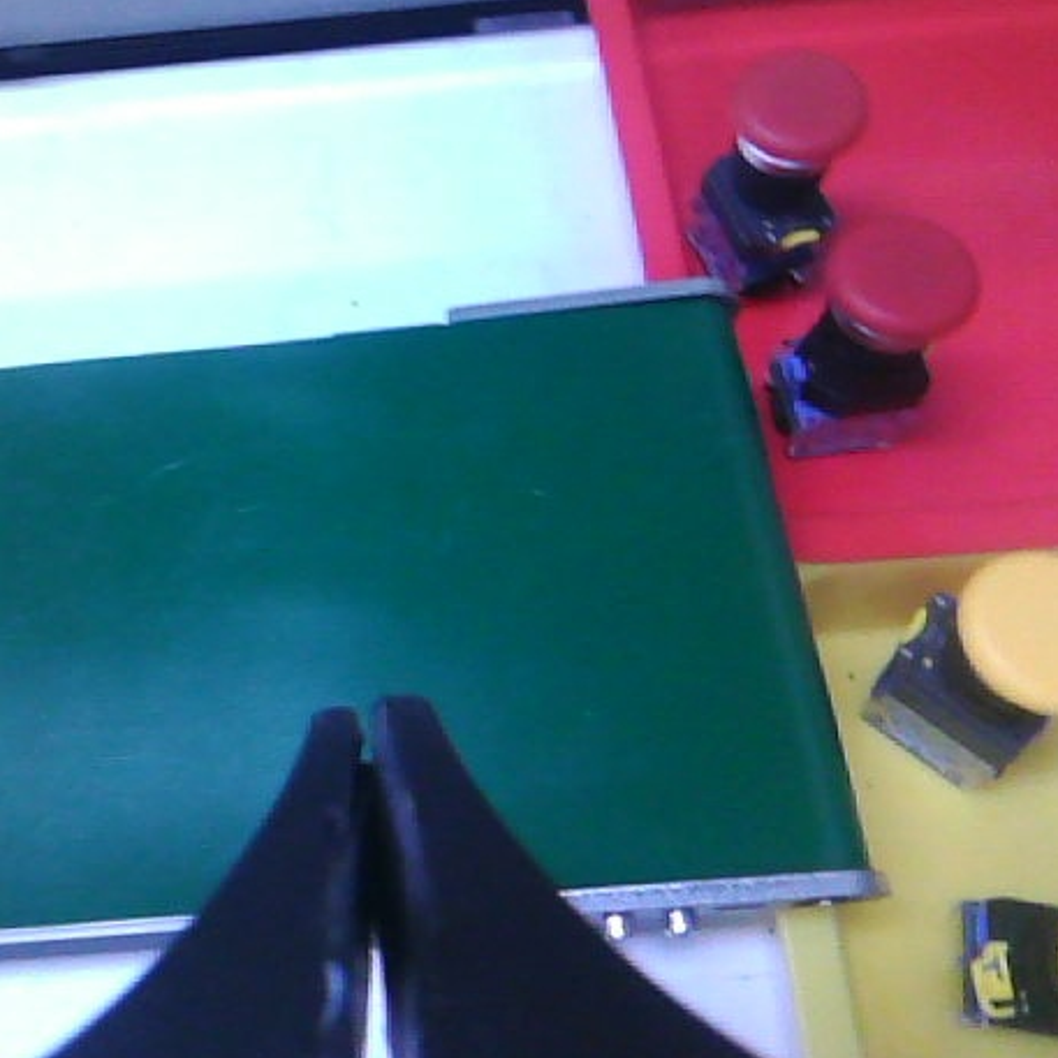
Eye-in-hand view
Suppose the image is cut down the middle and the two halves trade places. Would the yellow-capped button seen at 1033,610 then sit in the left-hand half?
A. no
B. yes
B
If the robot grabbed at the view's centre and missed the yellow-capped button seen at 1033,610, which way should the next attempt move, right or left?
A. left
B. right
B
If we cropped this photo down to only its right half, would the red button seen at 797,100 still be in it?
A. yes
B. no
A
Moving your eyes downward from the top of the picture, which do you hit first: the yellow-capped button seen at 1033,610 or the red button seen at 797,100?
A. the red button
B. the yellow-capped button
A
